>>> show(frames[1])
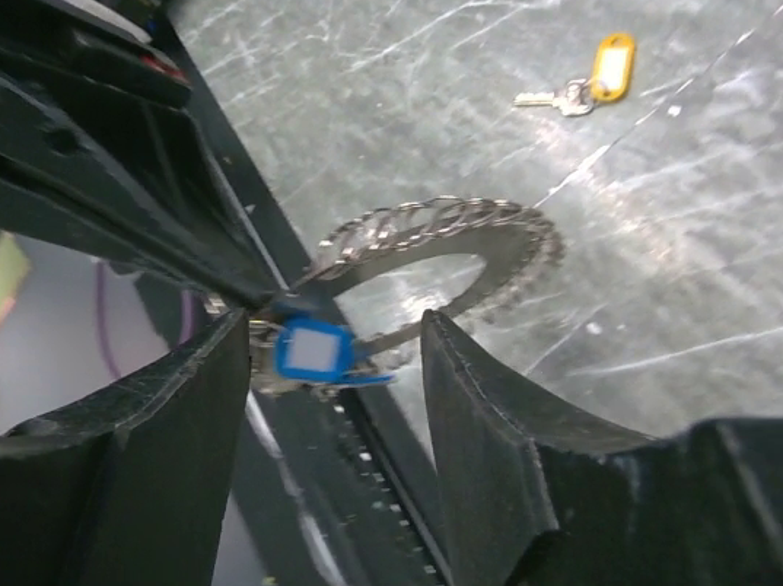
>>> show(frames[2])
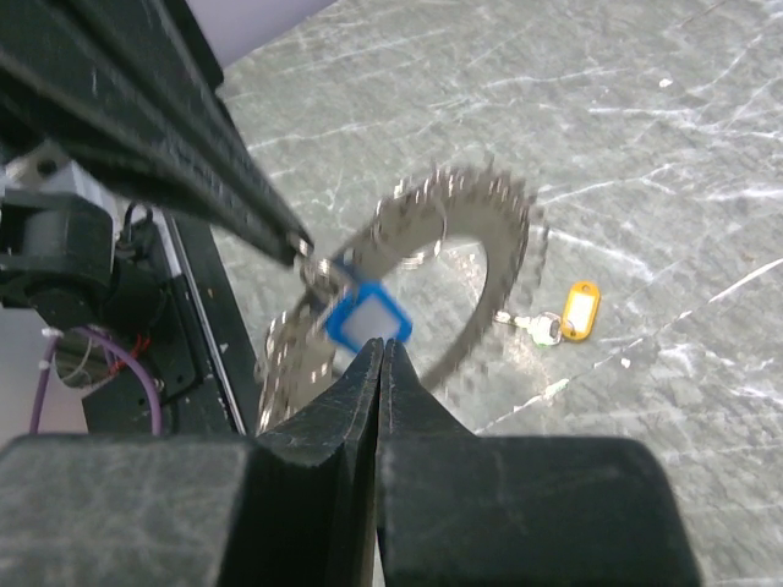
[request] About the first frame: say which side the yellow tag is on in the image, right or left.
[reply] right
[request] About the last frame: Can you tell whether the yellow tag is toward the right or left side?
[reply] right
